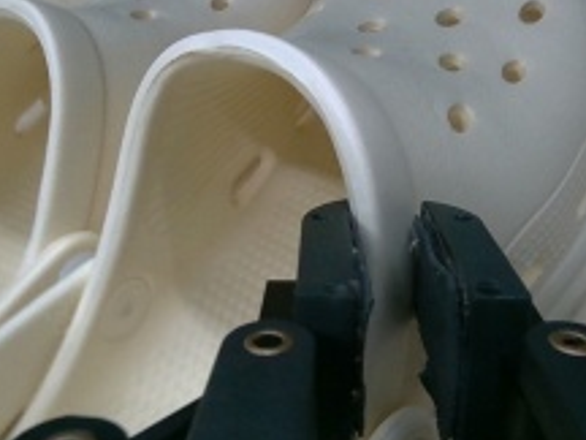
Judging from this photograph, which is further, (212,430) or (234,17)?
(234,17)

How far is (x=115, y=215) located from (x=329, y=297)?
0.214 feet

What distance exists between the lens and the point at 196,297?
0.159 m

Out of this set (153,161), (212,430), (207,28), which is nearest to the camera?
(212,430)

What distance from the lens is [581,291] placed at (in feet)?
0.534

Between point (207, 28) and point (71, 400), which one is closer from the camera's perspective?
point (71, 400)

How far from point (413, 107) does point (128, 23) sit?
3.66 inches

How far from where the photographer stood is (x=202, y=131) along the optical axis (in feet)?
0.436

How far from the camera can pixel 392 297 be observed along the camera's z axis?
9.3 centimetres

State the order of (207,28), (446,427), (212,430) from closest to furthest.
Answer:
(212,430) < (446,427) < (207,28)

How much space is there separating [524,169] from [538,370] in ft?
0.241

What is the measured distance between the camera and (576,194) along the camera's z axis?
0.469ft

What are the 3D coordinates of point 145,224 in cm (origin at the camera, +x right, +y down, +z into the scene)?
(-3.2, 0.1, 13.0)

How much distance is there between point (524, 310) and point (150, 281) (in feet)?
0.312

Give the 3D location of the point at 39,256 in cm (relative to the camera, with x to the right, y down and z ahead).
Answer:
(-5.8, 0.8, 14.1)

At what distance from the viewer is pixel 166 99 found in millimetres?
115

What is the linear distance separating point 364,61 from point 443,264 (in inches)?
2.35

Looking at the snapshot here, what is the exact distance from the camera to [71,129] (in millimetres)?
138

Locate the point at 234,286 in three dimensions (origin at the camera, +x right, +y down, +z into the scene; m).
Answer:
(-0.016, 0.018, 0.165)

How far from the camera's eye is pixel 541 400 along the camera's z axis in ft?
0.198

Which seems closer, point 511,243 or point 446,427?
point 446,427

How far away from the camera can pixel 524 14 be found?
151 millimetres
